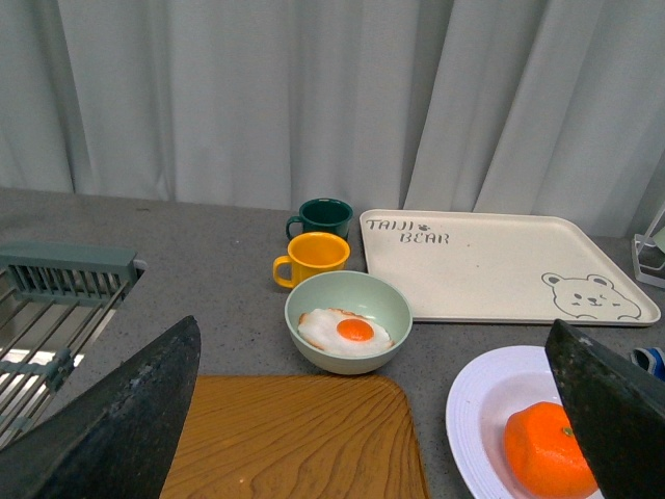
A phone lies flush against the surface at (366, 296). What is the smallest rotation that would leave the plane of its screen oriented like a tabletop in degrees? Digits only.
62
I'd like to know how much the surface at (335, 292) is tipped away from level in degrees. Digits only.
64
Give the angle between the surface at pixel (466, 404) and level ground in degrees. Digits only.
16
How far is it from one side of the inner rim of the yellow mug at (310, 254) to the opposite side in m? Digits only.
0.068
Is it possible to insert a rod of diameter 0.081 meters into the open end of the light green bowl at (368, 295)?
Yep
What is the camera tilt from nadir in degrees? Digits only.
58
